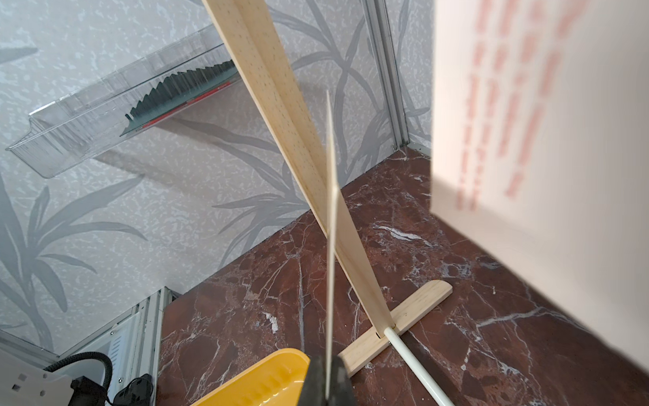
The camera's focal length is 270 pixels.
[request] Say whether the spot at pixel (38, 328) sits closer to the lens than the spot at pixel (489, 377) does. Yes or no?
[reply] no
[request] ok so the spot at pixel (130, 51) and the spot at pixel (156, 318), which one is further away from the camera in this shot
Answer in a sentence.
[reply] The more distant is the spot at pixel (156, 318).
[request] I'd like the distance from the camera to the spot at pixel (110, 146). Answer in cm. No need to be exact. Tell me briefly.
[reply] Somewhere near 42 centimetres.
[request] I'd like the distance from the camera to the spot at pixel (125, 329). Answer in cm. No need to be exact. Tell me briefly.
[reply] 60 centimetres from the camera.
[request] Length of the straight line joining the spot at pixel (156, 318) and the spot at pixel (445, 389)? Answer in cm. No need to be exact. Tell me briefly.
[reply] About 60 centimetres, straight-line.
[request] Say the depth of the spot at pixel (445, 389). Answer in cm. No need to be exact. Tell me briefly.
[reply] 31 centimetres from the camera.
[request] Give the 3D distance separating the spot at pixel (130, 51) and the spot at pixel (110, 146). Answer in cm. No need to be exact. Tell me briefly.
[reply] About 17 centimetres.
